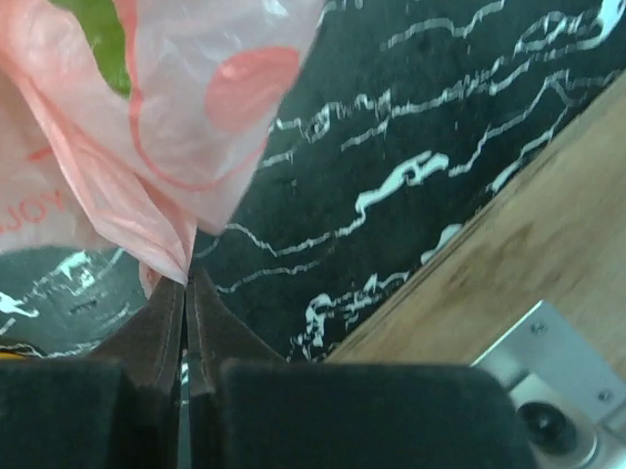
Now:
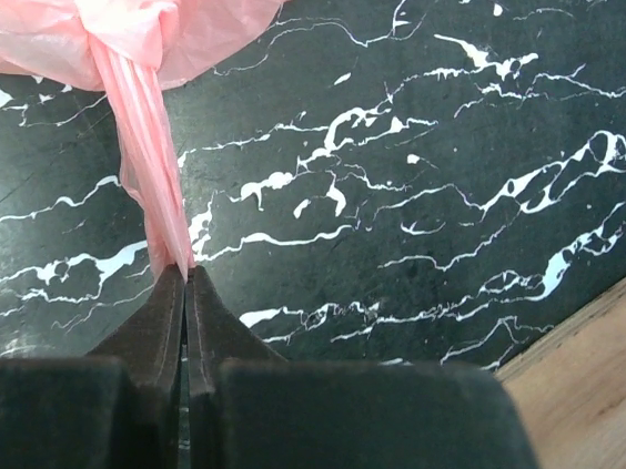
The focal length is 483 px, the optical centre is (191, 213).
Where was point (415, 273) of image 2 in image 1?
[428, 45]
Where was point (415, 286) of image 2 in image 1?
[431, 61]
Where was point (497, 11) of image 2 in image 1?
out of view
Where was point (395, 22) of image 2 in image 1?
out of view
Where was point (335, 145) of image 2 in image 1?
out of view
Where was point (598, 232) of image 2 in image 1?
out of view
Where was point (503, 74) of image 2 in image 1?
out of view
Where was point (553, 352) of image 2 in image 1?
[619, 101]
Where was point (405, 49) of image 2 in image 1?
out of view
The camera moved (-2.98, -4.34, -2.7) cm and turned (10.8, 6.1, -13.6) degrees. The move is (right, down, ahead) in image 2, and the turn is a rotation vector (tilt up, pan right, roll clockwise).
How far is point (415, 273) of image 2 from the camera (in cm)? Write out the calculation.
Match in image 1: (428, 45)
Lens distortion: small
With the camera's turn undone = (428, 45) rotated by (-10.8, -6.1, 13.6) degrees = (380, 195)
Disparity in y = 195 - 273 = -78 px
Pixels from centre = 195 - 213 = -18 px
Depth = (focal length × move down - pixels from centre × move ahead) / disparity = (483 × (-4.34) - (-18) × (-2.7)) / (-78) = (-2096.22 - 48.6) / (-78) = -2144.82 / (-78) = 27.5 cm
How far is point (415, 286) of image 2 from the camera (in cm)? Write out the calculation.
Match in image 1: (431, 61)
Lens distortion: small
With the camera's turn undone = (431, 61) rotated by (-10.8, -6.1, 13.6) degrees = (380, 210)
Disparity in y = 210 - 286 = -76 px
Pixels from centre = 210 - 213 = -3 px
Depth = (focal length × move down - pixels from centre × move ahead) / disparity = (483 × (-4.34) - (-3) × (-2.7)) / (-76) = (-2096.22 - 8.1) / (-76) = -2104.32 / (-76) = 27.7 cm
